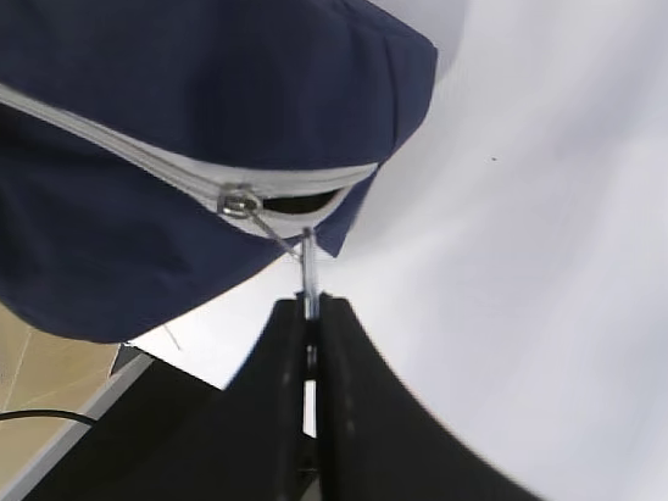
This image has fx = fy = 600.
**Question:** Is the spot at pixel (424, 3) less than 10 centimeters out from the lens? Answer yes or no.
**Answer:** no

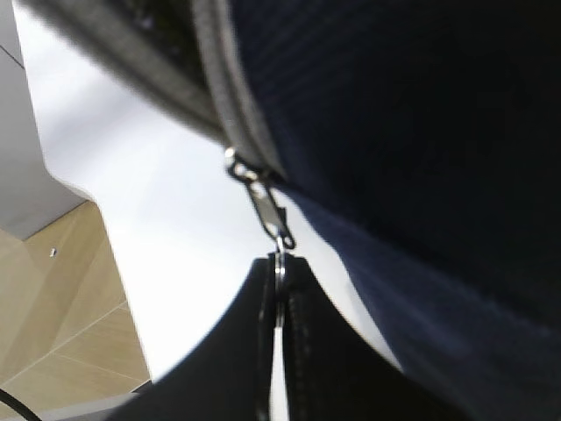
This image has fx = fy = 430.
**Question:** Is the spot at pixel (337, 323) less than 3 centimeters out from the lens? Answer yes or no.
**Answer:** no

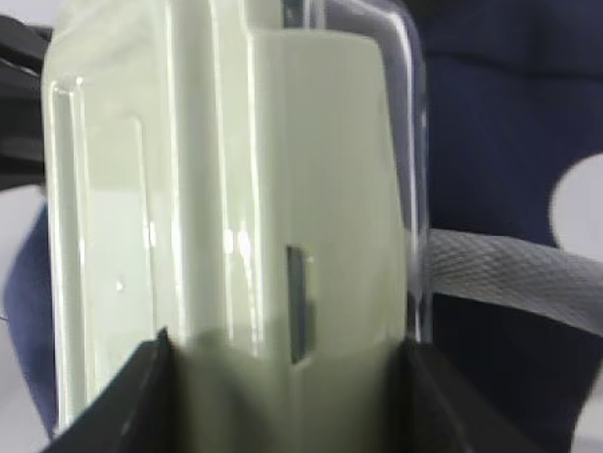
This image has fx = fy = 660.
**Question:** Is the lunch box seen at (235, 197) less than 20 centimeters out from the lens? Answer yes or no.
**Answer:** yes

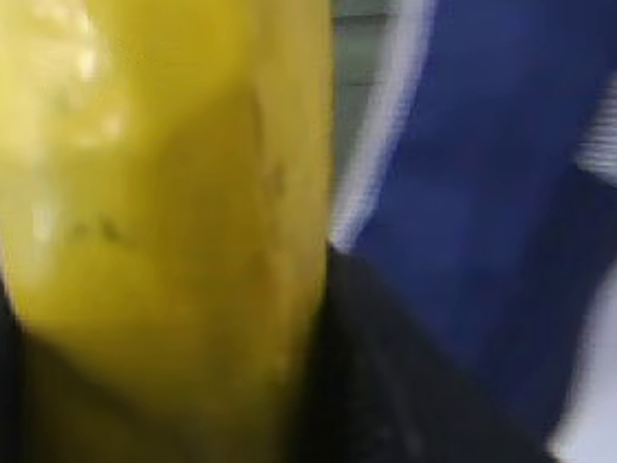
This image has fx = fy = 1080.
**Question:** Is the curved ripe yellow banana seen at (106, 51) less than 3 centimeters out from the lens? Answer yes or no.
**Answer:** no

